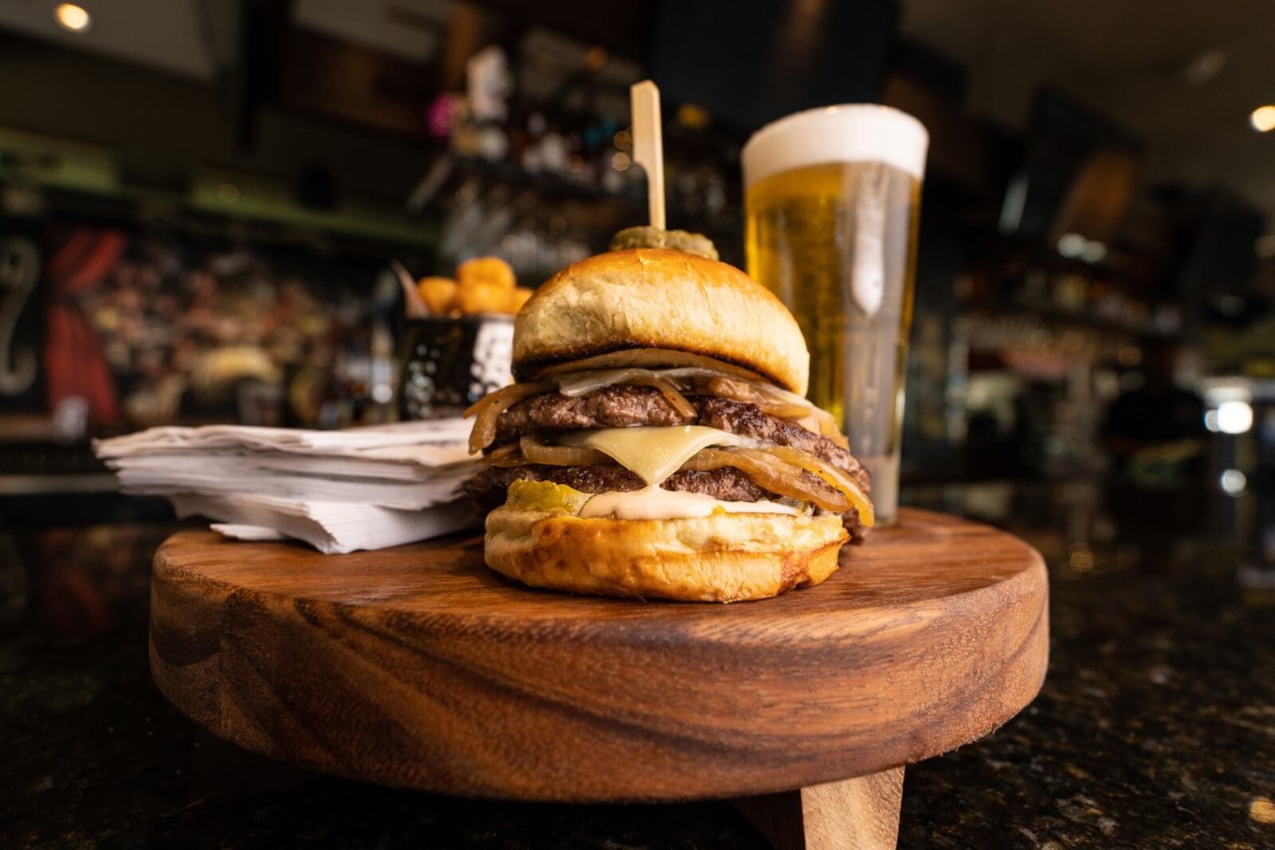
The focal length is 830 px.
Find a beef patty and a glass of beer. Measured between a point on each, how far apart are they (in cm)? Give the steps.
Beef patty: at (625, 482), depth ≈ 23.5 cm
Glass of beer: at (845, 261), depth ≈ 35.8 cm
Difference across the image ≈ 12.8 cm
Depth difference = 35.8 - 23.5 = 12.3 cm
Total distance = √(difference across the image² + depth difference²) = √(12.8² + 12.3²) = 17.8 cm
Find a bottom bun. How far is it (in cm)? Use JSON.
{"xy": [666, 552], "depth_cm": 20.9}
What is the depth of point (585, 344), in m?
0.241
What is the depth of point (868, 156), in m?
0.350
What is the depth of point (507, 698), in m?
0.172
